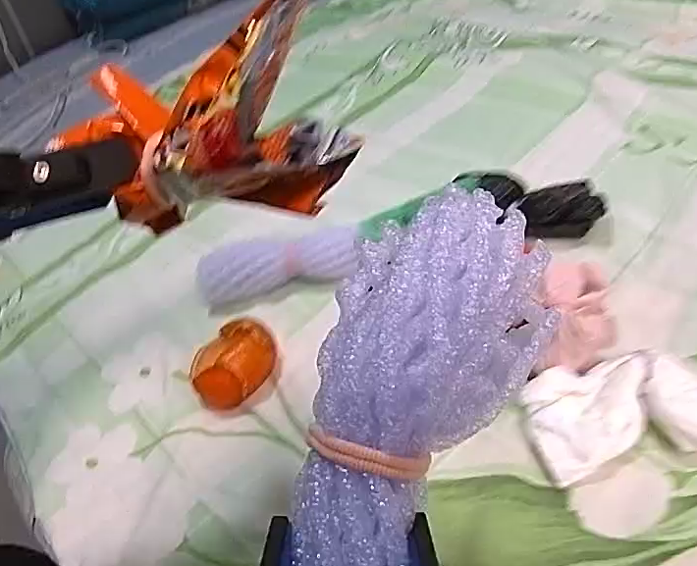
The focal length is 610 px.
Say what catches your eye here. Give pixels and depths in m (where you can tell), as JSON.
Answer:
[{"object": "black wrapper", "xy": [565, 202], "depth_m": 0.414}, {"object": "purple foam net", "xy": [417, 351]}, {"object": "wrappers", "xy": [230, 134], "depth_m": 0.171}, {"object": "white foam net", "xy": [273, 262]}, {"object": "orange peel", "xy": [239, 359], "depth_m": 0.362}]

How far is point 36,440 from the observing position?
1.240ft

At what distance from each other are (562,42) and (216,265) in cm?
54.7

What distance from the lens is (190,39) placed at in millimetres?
1249

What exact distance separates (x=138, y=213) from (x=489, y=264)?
0.484 feet

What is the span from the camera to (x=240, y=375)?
1.173 ft

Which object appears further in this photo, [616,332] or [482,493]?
[616,332]

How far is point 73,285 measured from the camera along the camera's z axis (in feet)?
1.752

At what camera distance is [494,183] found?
1.412 ft

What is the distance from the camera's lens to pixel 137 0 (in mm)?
1395

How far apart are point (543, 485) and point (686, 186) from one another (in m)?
0.299

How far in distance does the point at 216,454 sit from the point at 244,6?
4.449 feet

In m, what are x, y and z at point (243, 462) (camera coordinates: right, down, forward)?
(-0.059, 0.100, 0.324)

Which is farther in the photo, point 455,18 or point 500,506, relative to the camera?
point 455,18

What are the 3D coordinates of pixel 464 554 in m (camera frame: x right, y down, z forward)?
(0.054, 0.124, 0.255)

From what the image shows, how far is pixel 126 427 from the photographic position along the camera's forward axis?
1.212ft

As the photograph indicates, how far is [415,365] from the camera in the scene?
10.9 centimetres

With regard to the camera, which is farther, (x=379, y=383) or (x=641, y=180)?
(x=641, y=180)
